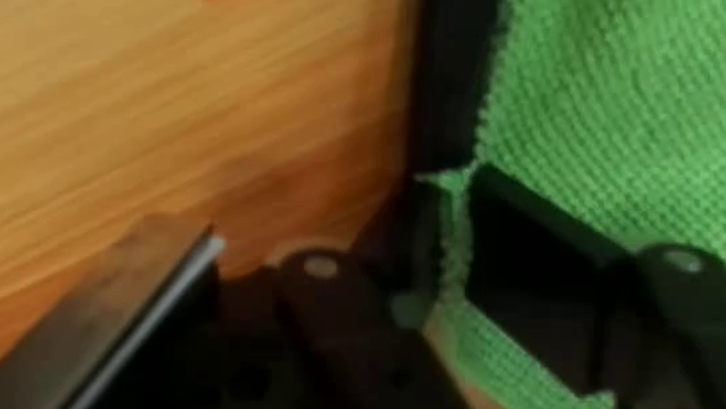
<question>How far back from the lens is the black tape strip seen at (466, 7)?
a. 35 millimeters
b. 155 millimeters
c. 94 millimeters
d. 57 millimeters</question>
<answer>b. 155 millimeters</answer>
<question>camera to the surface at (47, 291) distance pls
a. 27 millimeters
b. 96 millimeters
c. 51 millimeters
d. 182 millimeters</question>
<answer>d. 182 millimeters</answer>
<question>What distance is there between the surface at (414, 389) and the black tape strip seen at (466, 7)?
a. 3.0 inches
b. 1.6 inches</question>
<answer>a. 3.0 inches</answer>
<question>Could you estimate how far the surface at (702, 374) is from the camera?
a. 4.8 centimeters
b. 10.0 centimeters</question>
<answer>b. 10.0 centimeters</answer>
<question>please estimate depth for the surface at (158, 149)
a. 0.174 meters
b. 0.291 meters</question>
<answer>a. 0.174 meters</answer>
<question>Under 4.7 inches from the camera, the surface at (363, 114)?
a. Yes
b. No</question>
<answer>b. No</answer>
